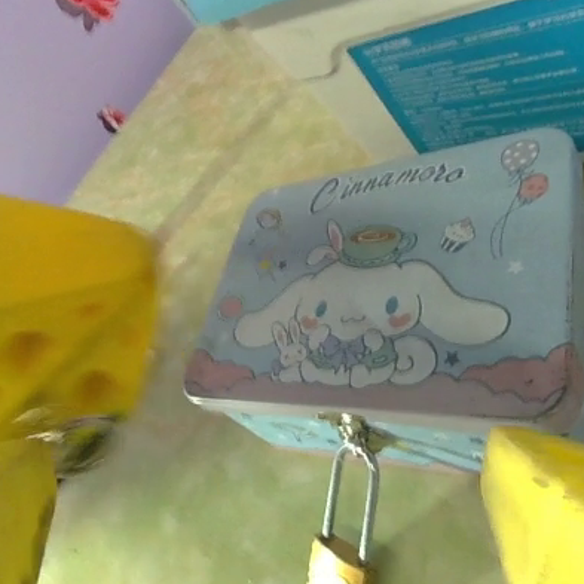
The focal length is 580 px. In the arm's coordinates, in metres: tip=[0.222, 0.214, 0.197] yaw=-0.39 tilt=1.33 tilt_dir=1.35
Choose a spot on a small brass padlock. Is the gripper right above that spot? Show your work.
Small brass padlock: pixel (339, 566)
Where the gripper would land: below the picture
Error right in the picture ≈ -0.076 m
Error up in the picture ≈ 0.041 m
Picture right, in the arm's axes = (cos(yaw), sin(yaw)) = (cos(-0.39), sin(-0.39)) = (0.925, -0.380)
Picture up, in the arm's axes = (-sin(yaw), cos(yaw)) = (0.380, 0.925)
Move = error right · picture right + error up · picture up = -0.076 · (0.925, -0.380) + 0.041 · (0.380, 0.925) = (-0.055, 0.067) m
Goal = tip + move = (0.222, 0.214) + (-0.055, 0.067) = (0.167, 0.281) m
Distance to move = √((-0.055)² + 0.067²) = 0.087 m
Lined up (within 0.02 m)? 0.087 ≥ 0.02, so no
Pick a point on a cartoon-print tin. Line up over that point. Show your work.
Cartoon-print tin: pixel (416, 293)
Where the gripper would land: below the picture
Error right in the picture ≈ 0.001 m
Error up in the picture ≈ 0.113 m
Picture right, in the arm's axes = (cos(yaw), sin(yaw)) = (cos(-0.39), sin(-0.39)) = (0.925, -0.380)
Picture up, in the arm's axes = (-sin(yaw), cos(yaw)) = (0.380, 0.925)
Move = error right · picture right + error up · picture up = 0.001 · (0.925, -0.380) + 0.113 · (0.380, 0.925) = (0.044, 0.104) m
Goal = tip + move = (0.222, 0.214) + (0.044, 0.104) = (0.266, 0.318) m
Distance to move = √(0.044² + 0.104²) = 0.113 m
Lined up to begin with (within 0.02 m)? 0.113 ≥ 0.02, so no
